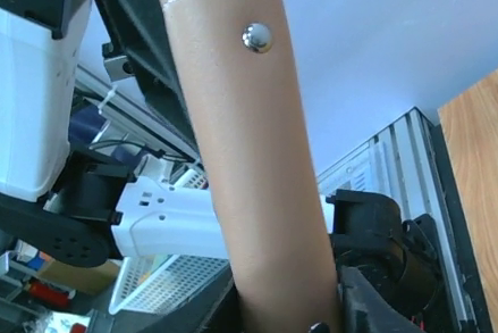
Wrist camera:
Query: How far forward must the end effector still travel before its fingertips come level with the silver stud at pixel x=255, y=36? (in inches)
Result: about 0.7 inches
Query: Tell me the sideways offset of the silver stud at pixel x=255, y=36 relative to the end effector. (in inches)
Result: left by 0.3 inches
